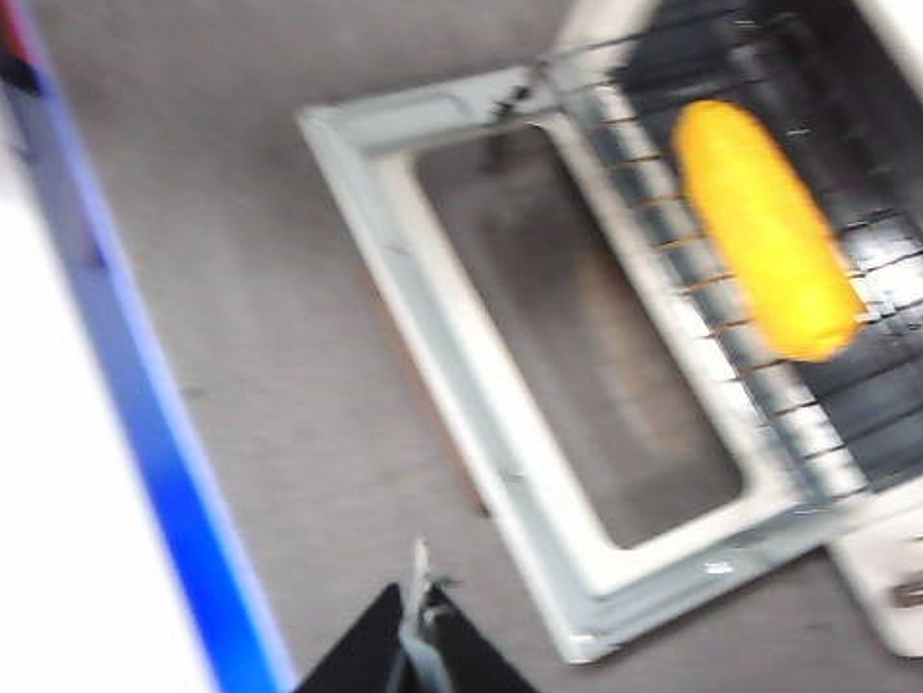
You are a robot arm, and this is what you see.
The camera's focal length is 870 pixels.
Work out how long the corn is.
Around 138 millimeters, longest side.
Compute the depth of the corn in camera coordinates.
393 millimeters from the camera.
